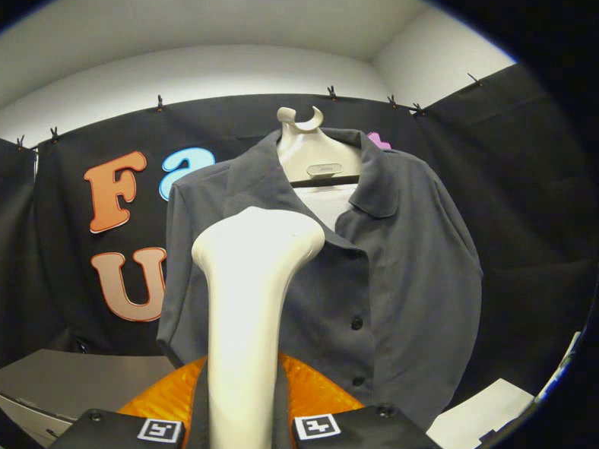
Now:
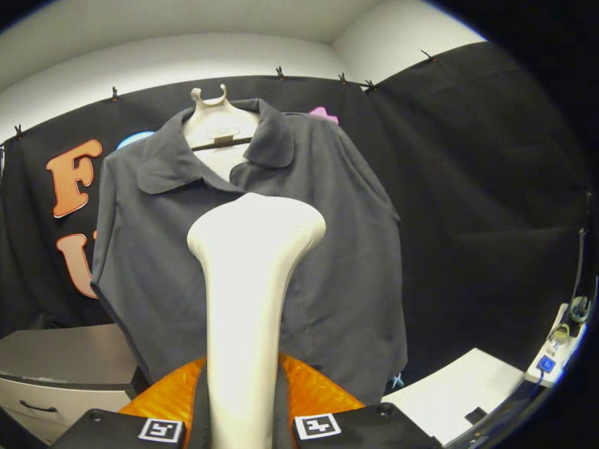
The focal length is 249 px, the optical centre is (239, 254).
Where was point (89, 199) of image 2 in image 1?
[130, 216]
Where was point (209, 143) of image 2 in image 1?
[305, 180]
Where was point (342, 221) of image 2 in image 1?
[436, 276]
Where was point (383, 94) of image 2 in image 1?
[431, 120]
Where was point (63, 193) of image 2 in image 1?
[102, 207]
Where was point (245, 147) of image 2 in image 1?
[349, 189]
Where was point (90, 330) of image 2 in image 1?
[128, 360]
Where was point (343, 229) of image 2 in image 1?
[435, 284]
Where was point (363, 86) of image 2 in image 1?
[411, 110]
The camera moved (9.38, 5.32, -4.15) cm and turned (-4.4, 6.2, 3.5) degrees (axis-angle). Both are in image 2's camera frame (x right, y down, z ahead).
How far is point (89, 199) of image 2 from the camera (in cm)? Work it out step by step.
Same point in image 1: (130, 216)
Lens distortion: too large to triangulate
Depth by eye ≈ 87.2 cm
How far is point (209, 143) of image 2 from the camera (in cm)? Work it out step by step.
Same point in image 1: (305, 180)
Lens distortion: too large to triangulate
Depth by eye ≈ 33.6 cm
